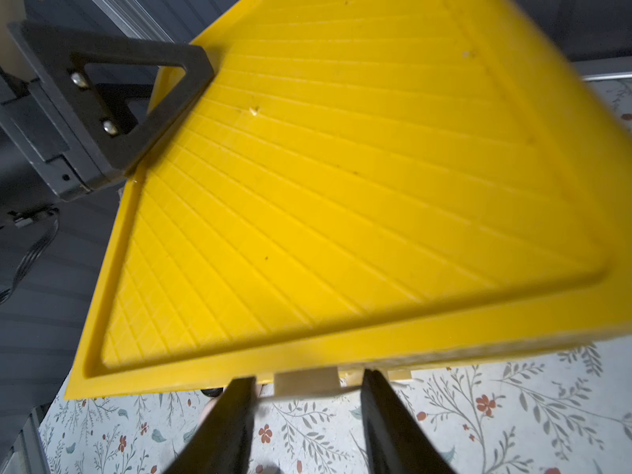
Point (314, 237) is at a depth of 8.2 cm.
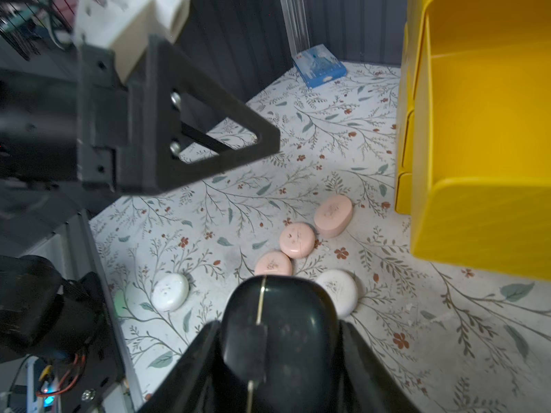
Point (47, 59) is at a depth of 39.9 cm.
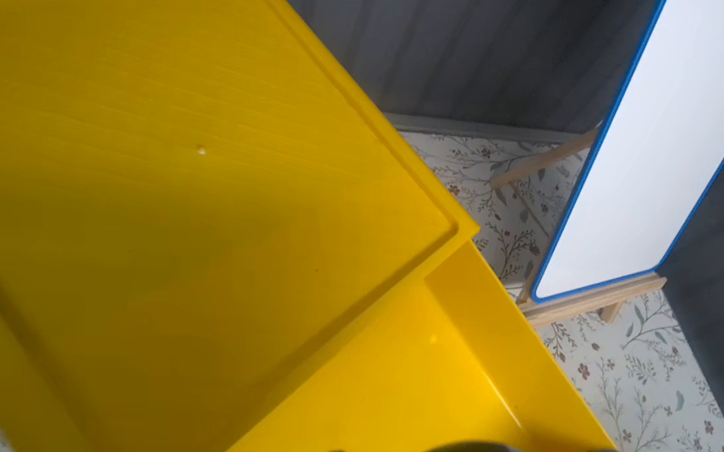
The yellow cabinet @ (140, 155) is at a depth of 20.2 cm.
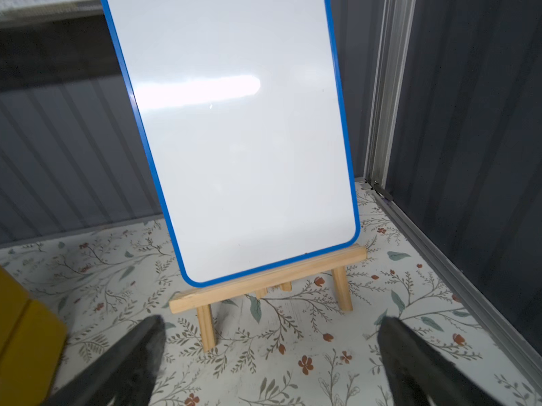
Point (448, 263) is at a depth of 36.7 cm.
